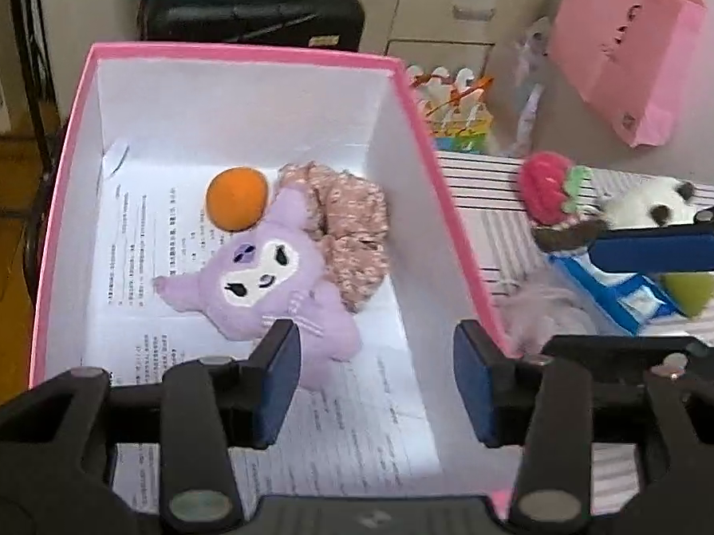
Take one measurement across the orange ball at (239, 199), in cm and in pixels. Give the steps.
Real size ≈ 4.3 cm
Edges: (204, 199), (268, 199)
Size in pixels = 268 − 204 = 64 px
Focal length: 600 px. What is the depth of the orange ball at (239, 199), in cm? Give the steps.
Depth = focal length × real size / size in pixels = 600 × 4.3 / 64 = 40.3 cm
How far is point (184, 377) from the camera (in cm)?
10.0
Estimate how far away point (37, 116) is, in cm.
89.5
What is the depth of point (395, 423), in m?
0.33
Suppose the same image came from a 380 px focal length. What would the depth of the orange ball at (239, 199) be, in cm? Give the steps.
Depth = focal length × real size / size in pixels = 380 × 4.3 / 64 = 25.5 cm
